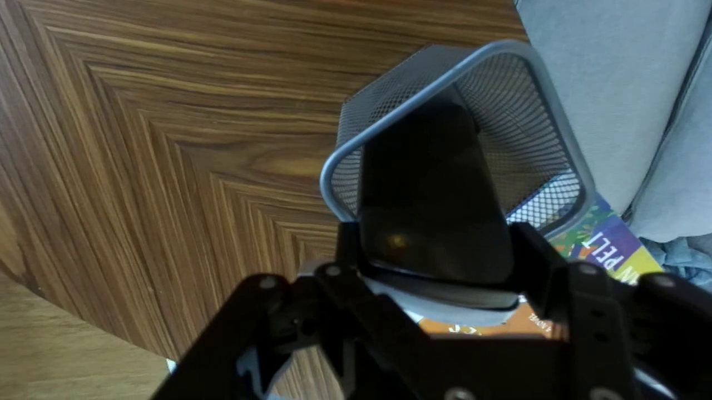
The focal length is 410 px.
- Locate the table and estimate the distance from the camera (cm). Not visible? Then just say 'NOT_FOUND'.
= column 167, row 167, 27.0 cm
